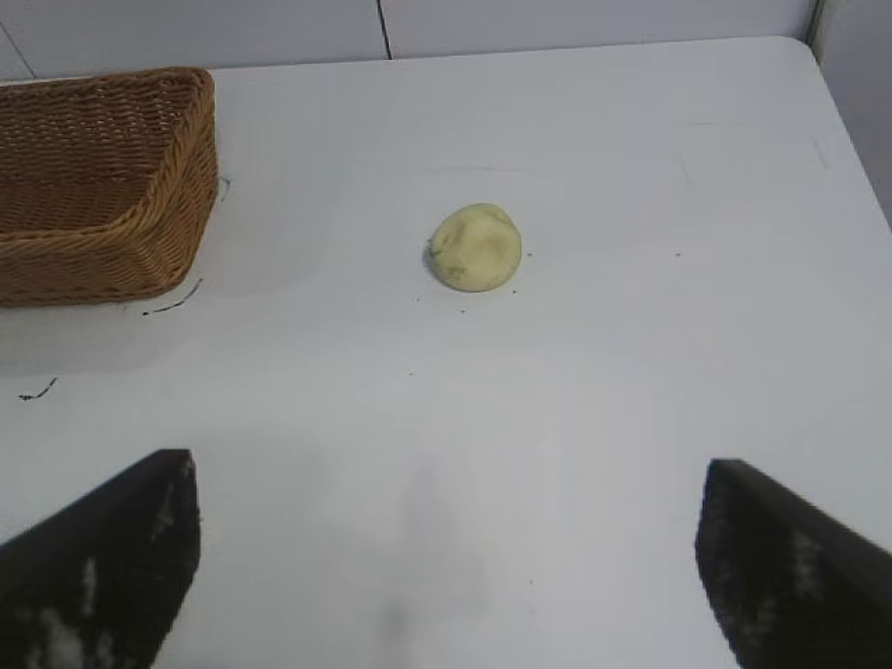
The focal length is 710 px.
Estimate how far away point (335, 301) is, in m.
0.502
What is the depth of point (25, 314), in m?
0.523
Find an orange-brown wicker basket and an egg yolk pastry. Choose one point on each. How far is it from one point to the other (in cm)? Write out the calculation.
Orange-brown wicker basket: at (84, 251), depth ≈ 44.6 cm
Egg yolk pastry: at (474, 247), depth ≈ 48.0 cm
Difference in the image plane ≈ 24.2 cm
Depth difference = 48.0 − 44.6 = 3.4 cm
Total distance = √(difference in the image plane² + depth difference²) = √(24.2² + 3.4²) = 24.4 cm
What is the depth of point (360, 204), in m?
0.569
